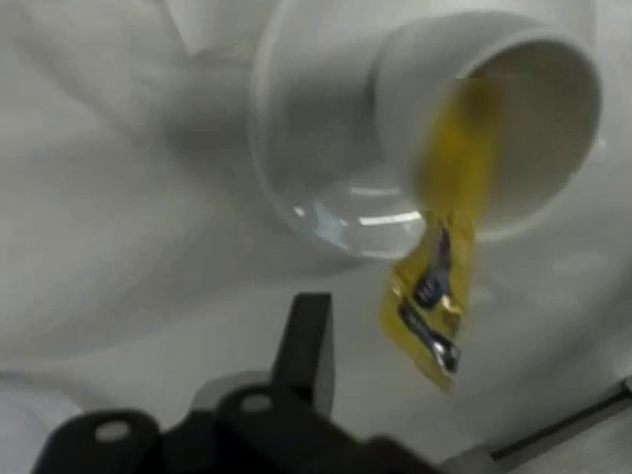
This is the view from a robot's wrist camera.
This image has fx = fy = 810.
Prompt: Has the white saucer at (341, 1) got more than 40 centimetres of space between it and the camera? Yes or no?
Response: No

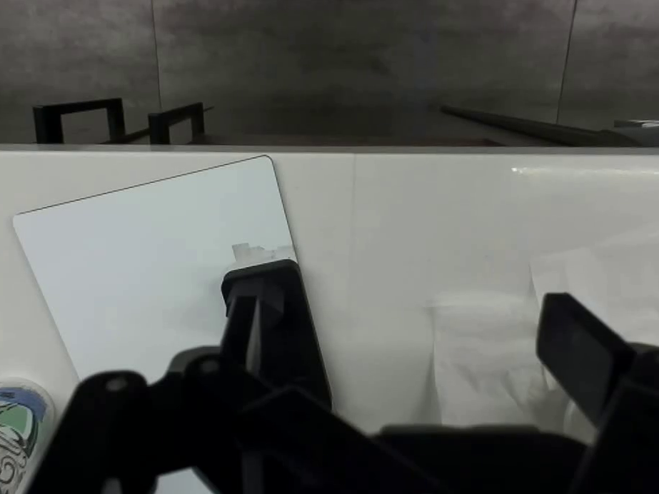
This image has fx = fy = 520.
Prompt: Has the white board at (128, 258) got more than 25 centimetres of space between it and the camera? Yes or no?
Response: Yes

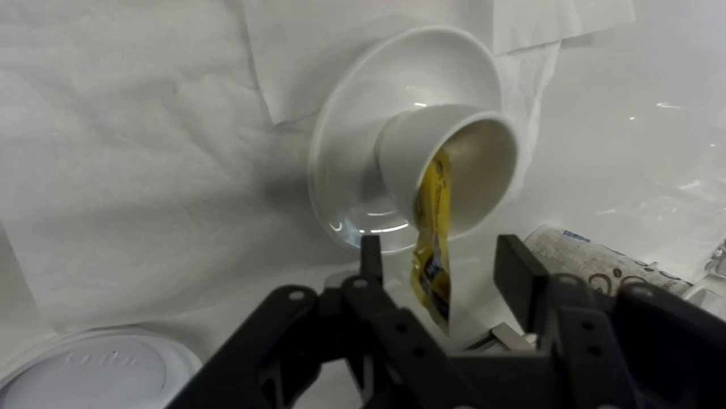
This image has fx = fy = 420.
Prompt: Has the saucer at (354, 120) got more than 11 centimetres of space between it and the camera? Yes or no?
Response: Yes

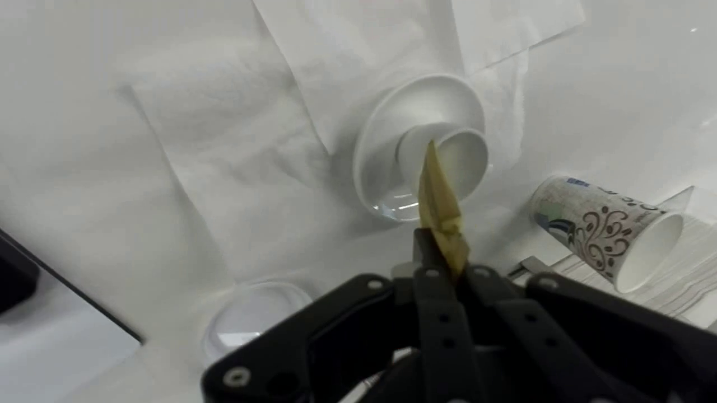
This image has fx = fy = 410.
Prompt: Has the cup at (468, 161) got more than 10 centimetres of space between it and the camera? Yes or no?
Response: Yes

